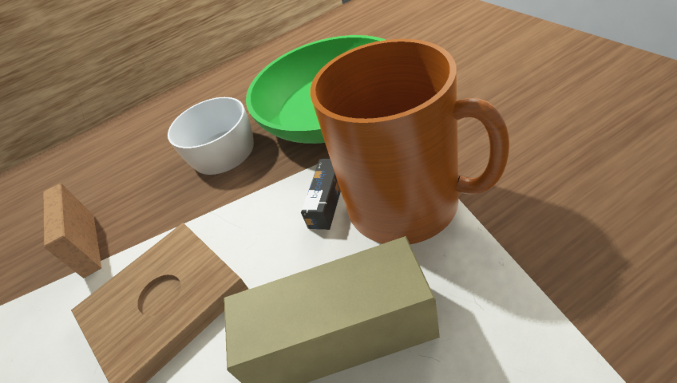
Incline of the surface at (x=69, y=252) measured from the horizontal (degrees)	90
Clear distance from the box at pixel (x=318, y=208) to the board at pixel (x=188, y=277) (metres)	0.058
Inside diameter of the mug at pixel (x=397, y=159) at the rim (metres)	0.073
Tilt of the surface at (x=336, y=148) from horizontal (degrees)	90
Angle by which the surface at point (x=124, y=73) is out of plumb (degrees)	0
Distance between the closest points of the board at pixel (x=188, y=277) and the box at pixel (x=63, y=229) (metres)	0.031
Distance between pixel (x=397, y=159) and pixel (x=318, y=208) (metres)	0.085
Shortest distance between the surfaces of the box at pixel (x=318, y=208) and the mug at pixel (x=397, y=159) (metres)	0.008
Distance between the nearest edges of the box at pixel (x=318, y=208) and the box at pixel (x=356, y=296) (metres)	0.057
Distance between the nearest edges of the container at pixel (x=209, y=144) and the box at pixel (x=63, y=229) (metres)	0.089
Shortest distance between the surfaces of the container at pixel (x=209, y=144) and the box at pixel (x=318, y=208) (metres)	0.080
